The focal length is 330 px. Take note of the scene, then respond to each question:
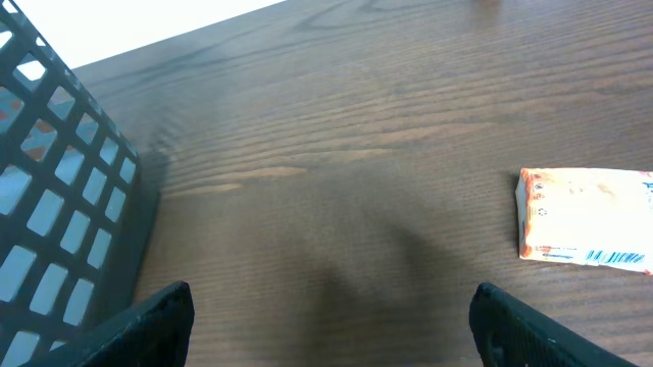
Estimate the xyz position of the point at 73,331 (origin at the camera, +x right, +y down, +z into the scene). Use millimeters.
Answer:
(-147, 85, 190)

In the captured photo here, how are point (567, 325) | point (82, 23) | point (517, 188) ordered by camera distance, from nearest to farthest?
point (567, 325)
point (517, 188)
point (82, 23)

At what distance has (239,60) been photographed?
0.421 m

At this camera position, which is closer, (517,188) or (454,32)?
(517,188)

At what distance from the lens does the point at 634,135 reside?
22.9 cm

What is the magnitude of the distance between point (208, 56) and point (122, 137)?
0.734ft

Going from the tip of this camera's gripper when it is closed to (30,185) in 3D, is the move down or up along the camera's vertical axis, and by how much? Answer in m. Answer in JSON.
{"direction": "up", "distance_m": 0.033}

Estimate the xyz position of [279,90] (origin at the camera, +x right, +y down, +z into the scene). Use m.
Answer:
(-0.053, -0.103, 0.361)

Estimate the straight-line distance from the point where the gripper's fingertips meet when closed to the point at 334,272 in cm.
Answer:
13.2

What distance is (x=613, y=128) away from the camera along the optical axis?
0.772 feet

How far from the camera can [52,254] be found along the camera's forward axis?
0.184 metres

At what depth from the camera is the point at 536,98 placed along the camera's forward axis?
0.269 m

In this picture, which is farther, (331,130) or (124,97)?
(124,97)

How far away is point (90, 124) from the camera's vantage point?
231 millimetres

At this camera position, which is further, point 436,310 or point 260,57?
point 260,57

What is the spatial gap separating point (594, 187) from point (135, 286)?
0.319 m

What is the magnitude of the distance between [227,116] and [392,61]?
184 mm

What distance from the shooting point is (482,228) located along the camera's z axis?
0.217 m

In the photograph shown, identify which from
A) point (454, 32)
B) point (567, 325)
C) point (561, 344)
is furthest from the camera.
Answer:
point (454, 32)

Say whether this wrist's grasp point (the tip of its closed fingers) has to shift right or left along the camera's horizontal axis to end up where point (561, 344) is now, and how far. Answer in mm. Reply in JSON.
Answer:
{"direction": "right", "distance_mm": 44}

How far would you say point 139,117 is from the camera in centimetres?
39.9

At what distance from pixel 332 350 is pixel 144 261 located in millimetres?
174

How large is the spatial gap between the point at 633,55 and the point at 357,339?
31.6 cm

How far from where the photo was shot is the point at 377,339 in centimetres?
19.4

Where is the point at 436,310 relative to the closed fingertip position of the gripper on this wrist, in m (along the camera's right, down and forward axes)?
(0.065, 0.041, 0.100)

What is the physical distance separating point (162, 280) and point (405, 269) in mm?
184

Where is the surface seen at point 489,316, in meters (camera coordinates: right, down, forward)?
(0.041, 0.034, 0.084)
